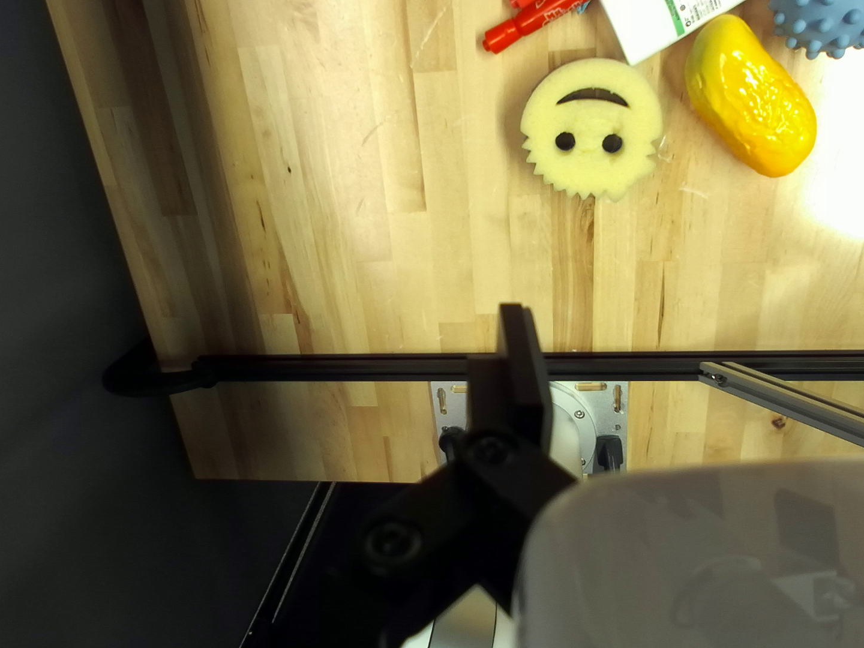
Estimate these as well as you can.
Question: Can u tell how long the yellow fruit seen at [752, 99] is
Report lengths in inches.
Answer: 4.5

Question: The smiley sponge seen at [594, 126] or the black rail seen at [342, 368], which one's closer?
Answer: smiley sponge

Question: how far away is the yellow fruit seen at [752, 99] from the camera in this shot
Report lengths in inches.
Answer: 17.2

